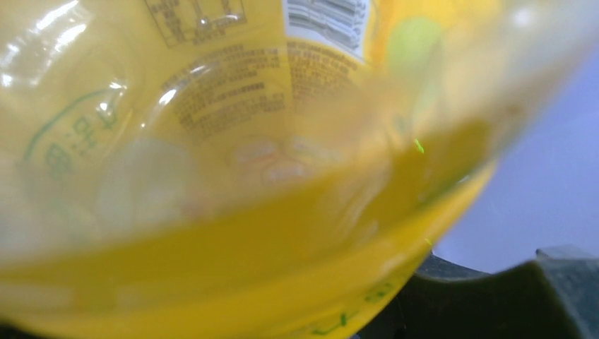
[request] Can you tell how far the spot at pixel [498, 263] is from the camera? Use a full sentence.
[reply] The spot at pixel [498, 263] appears at a camera distance of 20.5 inches.
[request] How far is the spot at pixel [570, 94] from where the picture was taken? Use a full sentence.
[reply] The camera is separated from the spot at pixel [570, 94] by 22.8 inches.
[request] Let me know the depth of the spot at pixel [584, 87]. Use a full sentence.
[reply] The camera's distance to the spot at pixel [584, 87] comes out to 22.5 inches.
